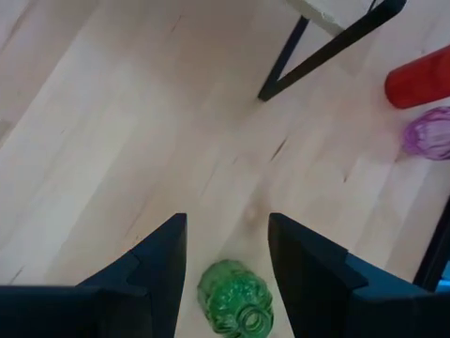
The straight-line distance between the gripper tips and the green vase is 18.0 centimetres.
